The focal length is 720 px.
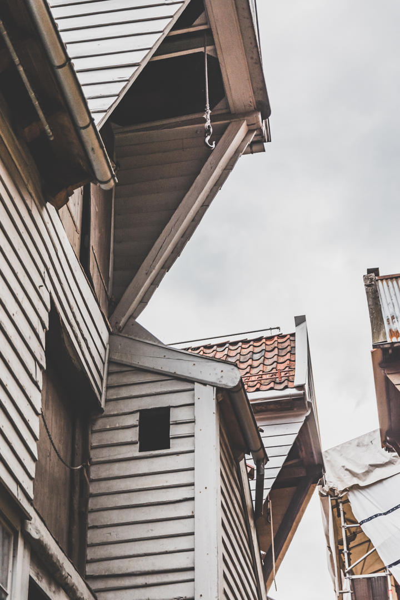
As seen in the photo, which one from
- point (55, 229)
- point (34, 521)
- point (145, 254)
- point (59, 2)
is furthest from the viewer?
point (145, 254)

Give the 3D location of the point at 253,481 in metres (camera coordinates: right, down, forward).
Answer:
(0.76, 2.60, 10.31)

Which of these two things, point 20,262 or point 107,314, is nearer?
point 20,262

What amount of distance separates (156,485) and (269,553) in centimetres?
449

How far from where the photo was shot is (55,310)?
6.04 m

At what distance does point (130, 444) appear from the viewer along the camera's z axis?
280 inches

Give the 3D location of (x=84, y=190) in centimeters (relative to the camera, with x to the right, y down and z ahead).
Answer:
(-125, -117, 778)

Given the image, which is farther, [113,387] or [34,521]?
[113,387]

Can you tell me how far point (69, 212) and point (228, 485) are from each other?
10.5ft

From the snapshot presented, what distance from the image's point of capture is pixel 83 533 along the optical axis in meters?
6.49

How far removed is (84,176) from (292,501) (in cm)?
714

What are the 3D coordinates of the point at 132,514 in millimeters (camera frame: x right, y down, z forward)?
(-617, 1962, 6605)

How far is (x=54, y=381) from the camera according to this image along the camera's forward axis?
656cm

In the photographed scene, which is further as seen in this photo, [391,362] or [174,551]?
[391,362]

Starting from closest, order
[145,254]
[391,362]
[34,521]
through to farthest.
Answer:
[34,521] < [145,254] < [391,362]

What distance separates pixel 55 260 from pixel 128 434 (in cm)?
214

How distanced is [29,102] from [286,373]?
6.55m

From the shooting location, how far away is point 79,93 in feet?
16.8

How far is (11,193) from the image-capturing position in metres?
4.97

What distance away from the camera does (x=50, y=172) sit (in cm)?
564

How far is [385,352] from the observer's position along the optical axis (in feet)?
36.9

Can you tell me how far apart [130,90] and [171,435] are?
4929 mm

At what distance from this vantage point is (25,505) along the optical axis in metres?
4.39
